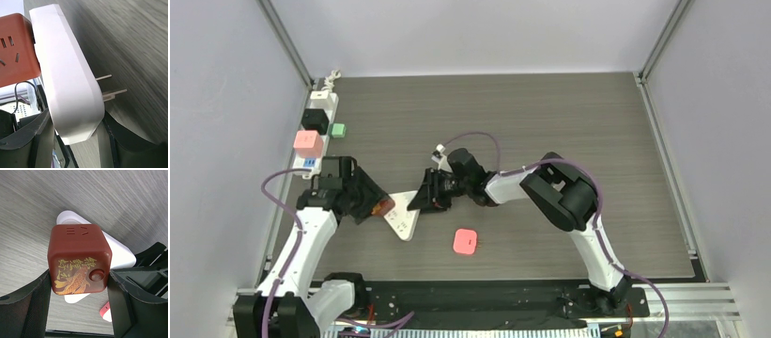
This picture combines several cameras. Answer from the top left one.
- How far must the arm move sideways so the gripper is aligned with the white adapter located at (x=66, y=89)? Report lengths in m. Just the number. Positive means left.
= +0.005
